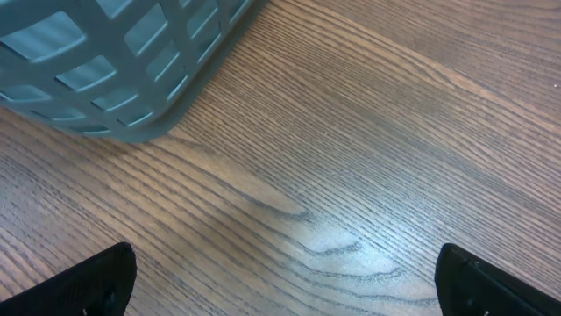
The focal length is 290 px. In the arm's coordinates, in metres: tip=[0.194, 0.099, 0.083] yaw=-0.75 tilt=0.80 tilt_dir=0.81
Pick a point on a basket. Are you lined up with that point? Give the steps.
Basket: at (92, 57)
Where the gripper would land if lowered straight down: (277, 259)
Gap right in the picture ≈ -0.072 m
Gap up in the picture ≈ 0.071 m
Picture right, in the arm's axes = (cos(yaw), sin(yaw)) = (cos(-0.75), sin(-0.75)) = (0.732, -0.682)
Picture up, in the arm's axes = (-sin(yaw), cos(yaw)) = (0.682, 0.732)
Move = gap right * picture right + gap up * picture up = -0.072 * (0.732, -0.682) + 0.071 * (0.682, 0.732) = (-0.004, 0.101) m
Goal = tip + move = (0.194, 0.099) + (-0.004, 0.101) = (0.190, 0.200) m
Length of the move = sqrt((-0.004)^2 + 0.101^2) = 0.101 m
Lined up (within 0.02 m)? 0.101 >= 0.02, so no
